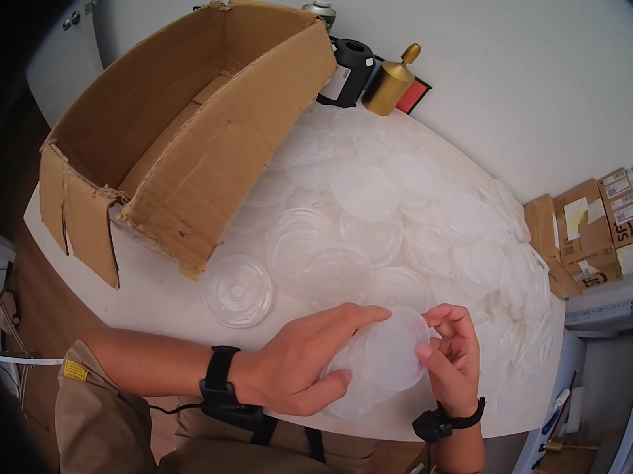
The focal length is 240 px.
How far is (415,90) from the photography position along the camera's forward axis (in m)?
0.409

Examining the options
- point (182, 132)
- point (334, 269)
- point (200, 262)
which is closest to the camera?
point (182, 132)

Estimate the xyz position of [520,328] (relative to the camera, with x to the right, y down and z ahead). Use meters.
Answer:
(0.385, 0.176, 0.321)

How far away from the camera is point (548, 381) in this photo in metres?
0.341

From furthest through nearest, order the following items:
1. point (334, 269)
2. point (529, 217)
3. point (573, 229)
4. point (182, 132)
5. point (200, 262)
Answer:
point (529, 217)
point (573, 229)
point (334, 269)
point (200, 262)
point (182, 132)

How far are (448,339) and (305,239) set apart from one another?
0.209 metres

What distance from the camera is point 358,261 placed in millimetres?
275

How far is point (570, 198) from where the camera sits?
0.362 m

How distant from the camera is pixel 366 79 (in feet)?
1.232

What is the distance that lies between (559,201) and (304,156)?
64.5 cm

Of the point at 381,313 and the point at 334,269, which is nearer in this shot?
the point at 381,313

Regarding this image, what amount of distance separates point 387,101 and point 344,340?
16.93 inches

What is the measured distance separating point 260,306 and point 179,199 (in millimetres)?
167

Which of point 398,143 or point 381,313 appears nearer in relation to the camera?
point 381,313

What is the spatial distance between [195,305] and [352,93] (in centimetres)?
42.5

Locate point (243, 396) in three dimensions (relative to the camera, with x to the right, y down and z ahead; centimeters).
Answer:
(-7.4, 14.5, 18.4)

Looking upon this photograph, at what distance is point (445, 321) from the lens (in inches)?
9.33

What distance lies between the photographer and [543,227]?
39.5 cm

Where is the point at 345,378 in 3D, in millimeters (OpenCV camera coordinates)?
(22, 123, 186)

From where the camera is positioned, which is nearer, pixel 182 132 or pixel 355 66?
pixel 182 132

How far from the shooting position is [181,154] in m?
0.141

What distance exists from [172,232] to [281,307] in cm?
16.7

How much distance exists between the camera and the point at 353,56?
31.4 centimetres
